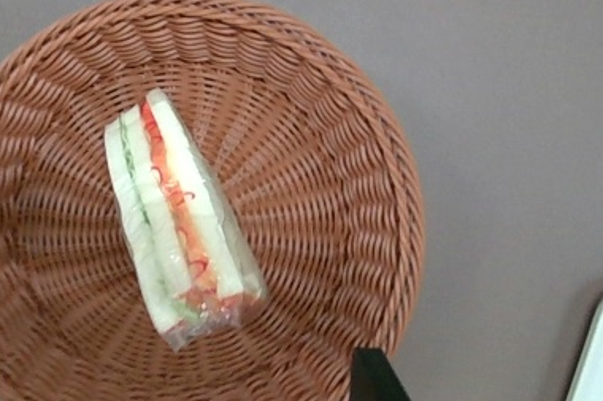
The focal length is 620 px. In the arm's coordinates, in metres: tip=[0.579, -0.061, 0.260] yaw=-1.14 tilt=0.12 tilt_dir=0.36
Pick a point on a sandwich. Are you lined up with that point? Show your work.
Sandwich: pixel (180, 224)
Going straight down, the gripper lands at: (191, 254)
Offset right in the picture: about -0.006 m
Offset up in the picture: about 0.013 m
Picture right, in the arm's axes = (cos(yaw), sin(yaw)) = (cos(-1.14), sin(-1.14)) = (0.418, -0.909)
Picture up, in the arm's axes = (-sin(yaw), cos(yaw)) = (0.909, 0.418)
Move = offset right * picture right + offset up * picture up = -0.006 * (0.418, -0.909) + 0.013 * (0.909, 0.418) = (0.009, 0.011) m
Target = tip + move = (0.579, -0.061) + (0.009, 0.011) = (0.588, -0.050) m
Distance to move = sqrt(0.009^2 + 0.011^2) = 0.014 m
Lined up (within 0.02 m)? 0.014 < 0.02, so yes
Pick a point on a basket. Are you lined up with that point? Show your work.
Basket: pixel (27, 249)
Going straight down, the gripper lands at: (191, 254)
Offset right in the picture: about -0.114 m
Offset up in the picture: about -0.017 m
Picture right, in the arm's axes = (cos(yaw), sin(yaw)) = (cos(-1.14), sin(-1.14)) = (0.418, -0.909)
Picture up, in the arm's axes = (-sin(yaw), cos(yaw)) = (0.909, 0.418)
Move = offset right * picture right + offset up * picture up = -0.114 * (0.418, -0.909) + (-0.017) * (0.909, 0.418) = (-0.063, 0.097) m
Target = tip + move = (0.579, -0.061) + (-0.063, 0.097) = (0.516, 0.036) m
Distance to move = sqrt((-0.063)^2 + 0.097^2) = 0.116 m
Lined up (within 0.02 m)? 0.116 >= 0.02, so no
